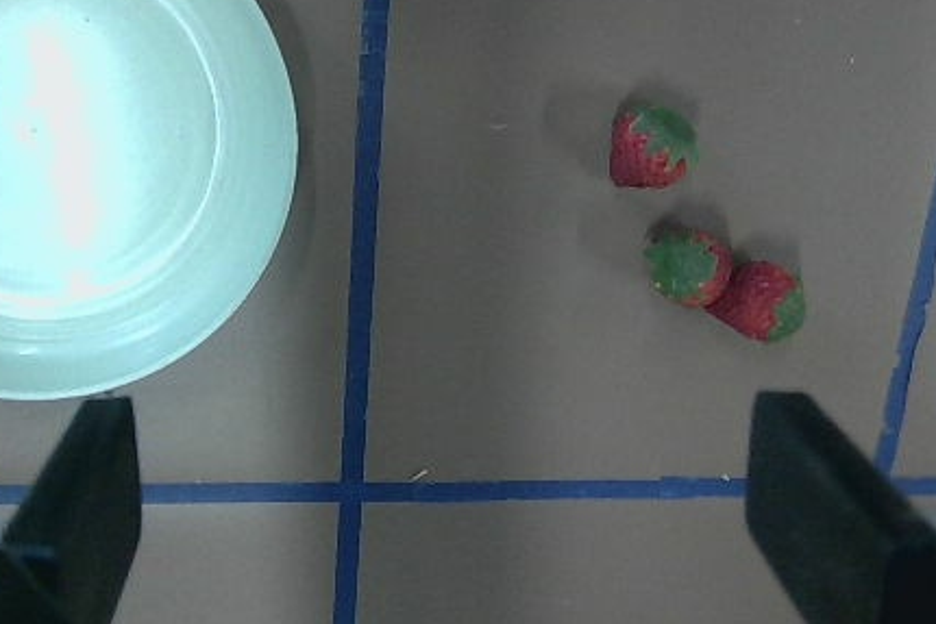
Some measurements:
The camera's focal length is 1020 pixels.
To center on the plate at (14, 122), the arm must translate left.
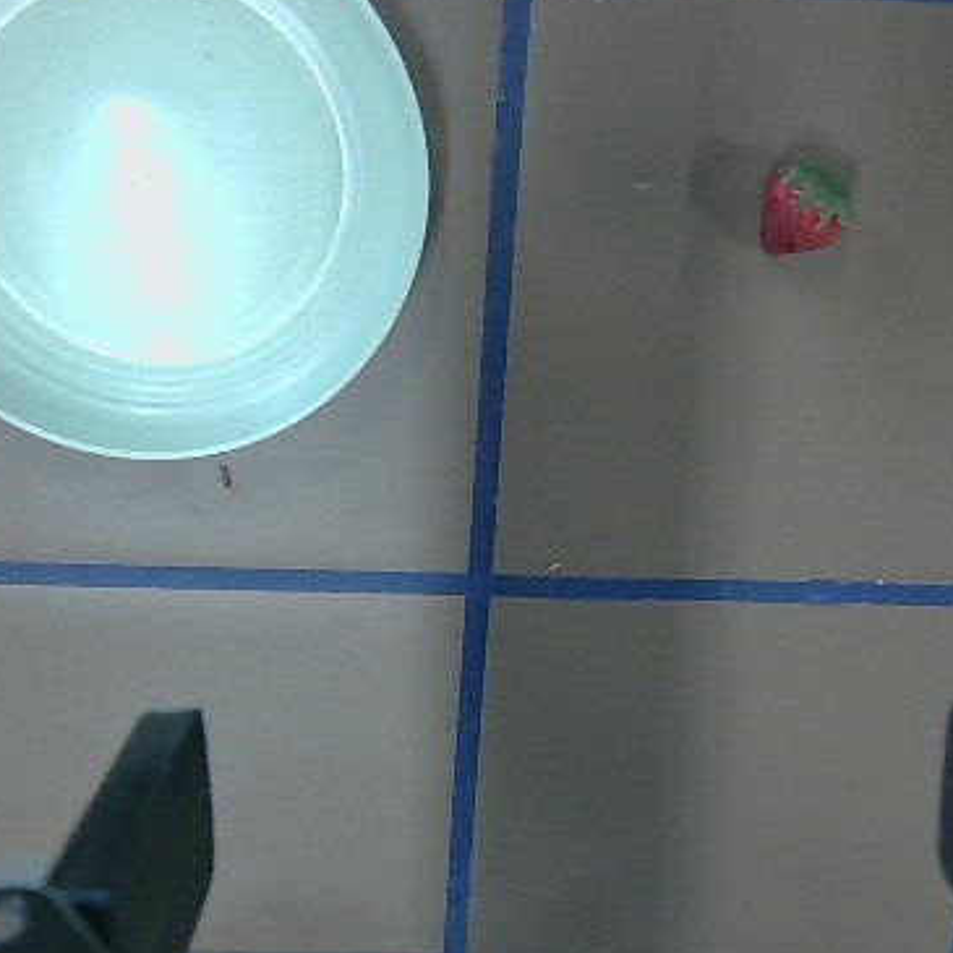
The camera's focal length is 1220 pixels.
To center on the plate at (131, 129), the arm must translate left.
